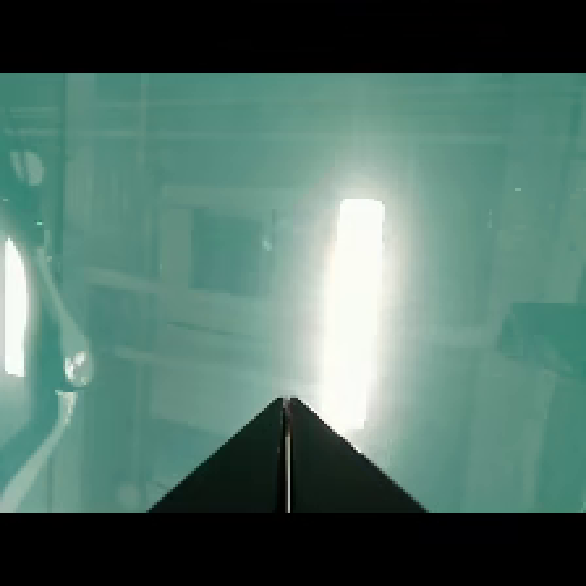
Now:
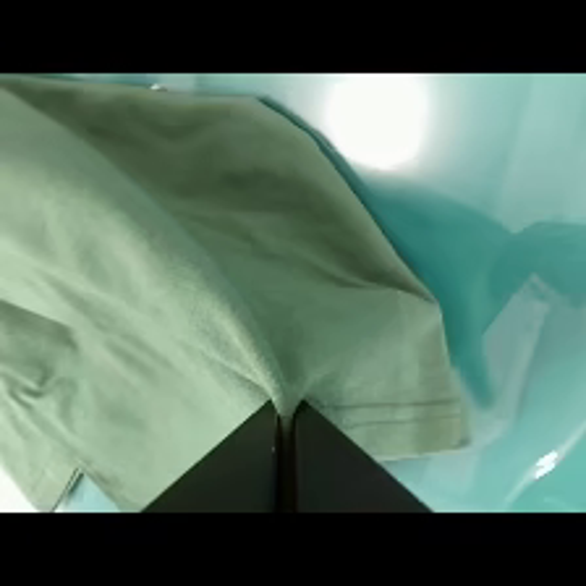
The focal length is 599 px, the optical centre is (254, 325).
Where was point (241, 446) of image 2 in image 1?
on the gripper
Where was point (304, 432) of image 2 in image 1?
on the gripper
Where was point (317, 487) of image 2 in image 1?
on the gripper
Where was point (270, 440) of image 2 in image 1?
on the gripper
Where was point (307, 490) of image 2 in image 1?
on the gripper
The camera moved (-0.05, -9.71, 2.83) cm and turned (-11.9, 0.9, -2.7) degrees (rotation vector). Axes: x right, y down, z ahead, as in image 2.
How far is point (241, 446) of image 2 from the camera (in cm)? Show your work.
Match in image 1: it moves with the camera, so can't triangulate
Depth by eye ~ 13.3 cm
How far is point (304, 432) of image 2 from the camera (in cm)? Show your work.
Match in image 1: it moves with the camera, so can't triangulate
Depth by eye ~ 14.2 cm
